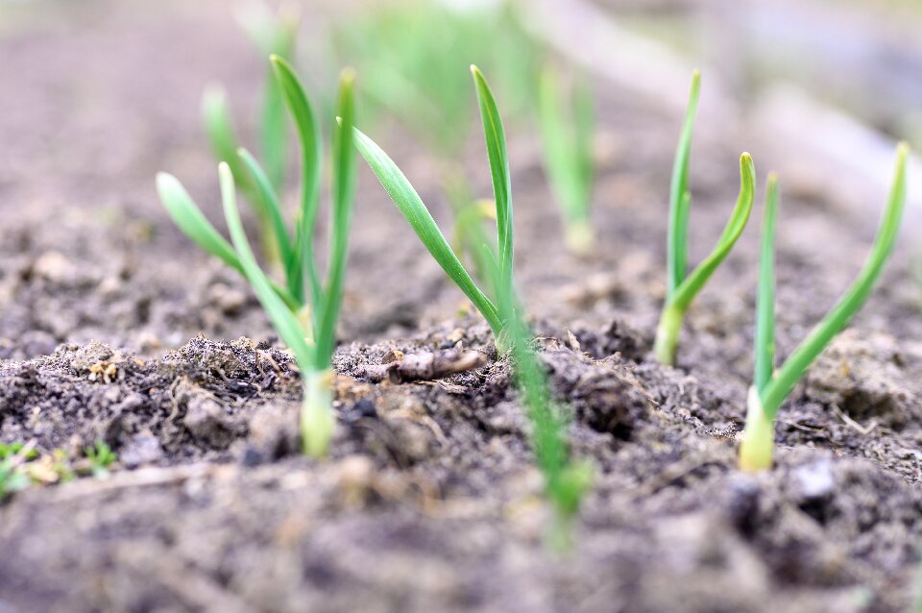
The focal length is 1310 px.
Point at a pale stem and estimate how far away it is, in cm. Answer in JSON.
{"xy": [757, 437], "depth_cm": 35.9}
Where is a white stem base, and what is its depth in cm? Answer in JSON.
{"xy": [317, 413], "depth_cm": 33.6}
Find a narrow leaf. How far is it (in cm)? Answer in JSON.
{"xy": [340, 217], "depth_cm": 34.7}
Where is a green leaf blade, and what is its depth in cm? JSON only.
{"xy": [308, 169], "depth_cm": 42.7}
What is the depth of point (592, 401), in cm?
36.7
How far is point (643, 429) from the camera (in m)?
0.369
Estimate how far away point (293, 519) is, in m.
0.315
